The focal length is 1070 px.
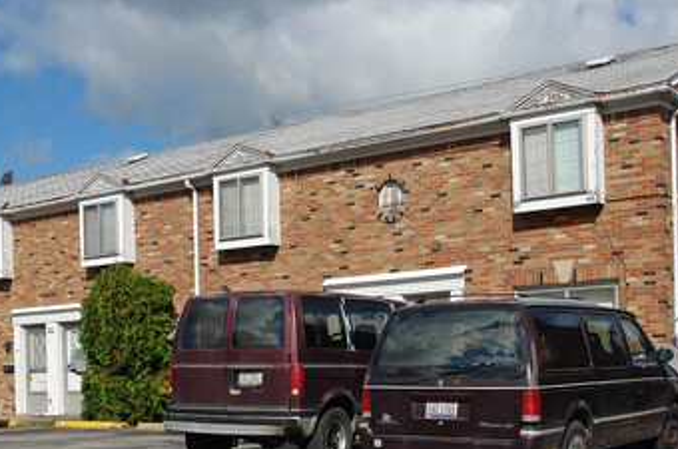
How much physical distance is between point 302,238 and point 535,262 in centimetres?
524

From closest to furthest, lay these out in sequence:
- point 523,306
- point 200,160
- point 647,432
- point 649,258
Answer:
point 523,306 → point 647,432 → point 649,258 → point 200,160

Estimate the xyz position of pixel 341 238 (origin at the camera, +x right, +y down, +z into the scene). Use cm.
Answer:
(5, 26, 2006)

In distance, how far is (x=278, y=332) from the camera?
469 inches

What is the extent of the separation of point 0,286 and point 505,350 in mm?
20460

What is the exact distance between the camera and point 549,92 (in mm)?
17039

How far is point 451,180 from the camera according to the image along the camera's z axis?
18.4 meters

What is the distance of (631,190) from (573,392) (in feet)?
22.4

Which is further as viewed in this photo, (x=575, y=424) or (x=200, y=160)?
(x=200, y=160)

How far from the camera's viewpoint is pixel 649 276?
16081 mm

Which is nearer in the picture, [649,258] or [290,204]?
[649,258]

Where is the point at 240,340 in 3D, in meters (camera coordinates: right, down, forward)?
(-1.12, 1.31, 12.10)

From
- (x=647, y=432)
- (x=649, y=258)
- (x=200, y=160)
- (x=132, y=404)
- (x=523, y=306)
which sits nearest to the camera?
(x=523, y=306)

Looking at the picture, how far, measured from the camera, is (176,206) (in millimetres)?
23440

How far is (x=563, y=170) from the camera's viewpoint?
664 inches

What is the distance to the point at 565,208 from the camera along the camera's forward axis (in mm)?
16921

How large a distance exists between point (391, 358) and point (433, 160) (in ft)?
28.7

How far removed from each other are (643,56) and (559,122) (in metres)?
3.97

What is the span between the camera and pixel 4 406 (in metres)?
27.0

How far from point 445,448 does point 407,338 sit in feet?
3.74

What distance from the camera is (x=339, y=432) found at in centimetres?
1232

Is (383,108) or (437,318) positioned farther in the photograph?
(383,108)

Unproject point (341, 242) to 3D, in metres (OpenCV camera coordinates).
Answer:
(0.05, 0.34, 20.06)
